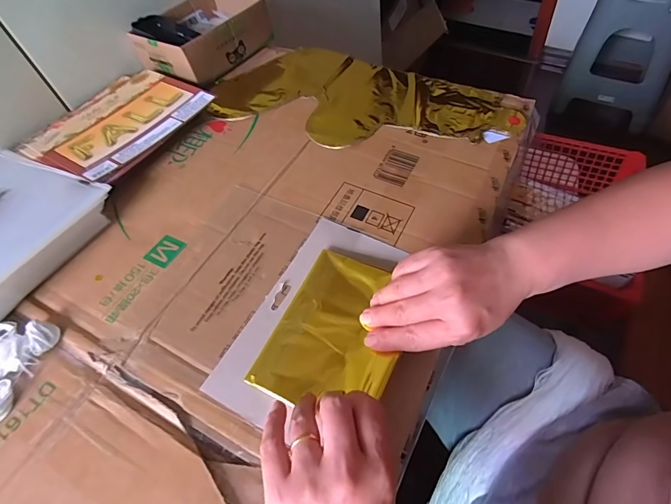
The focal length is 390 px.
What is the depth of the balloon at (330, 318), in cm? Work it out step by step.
Endpoints: (377, 266), (293, 404)
True size: about 14.0 cm
Size in the image = sqrt((377 - 293)^2 + (404 - 266)^2) = 162 px
Depth = focal length * true size / size in the image = 390 * 14.0 / 162 = 33.7 cm
